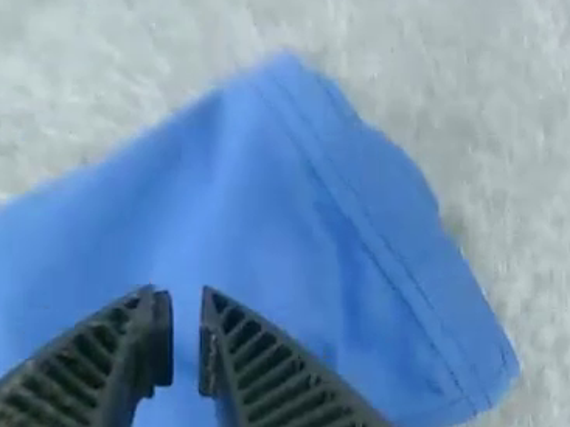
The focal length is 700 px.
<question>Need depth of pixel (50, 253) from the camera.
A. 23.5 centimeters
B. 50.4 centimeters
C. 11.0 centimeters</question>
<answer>A</answer>
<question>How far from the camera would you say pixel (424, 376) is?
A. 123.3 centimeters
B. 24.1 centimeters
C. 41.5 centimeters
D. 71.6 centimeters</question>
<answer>B</answer>
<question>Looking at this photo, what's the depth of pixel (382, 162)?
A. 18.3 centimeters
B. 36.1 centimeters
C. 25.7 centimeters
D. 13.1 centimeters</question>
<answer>C</answer>
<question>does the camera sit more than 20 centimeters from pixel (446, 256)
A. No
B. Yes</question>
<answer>B</answer>
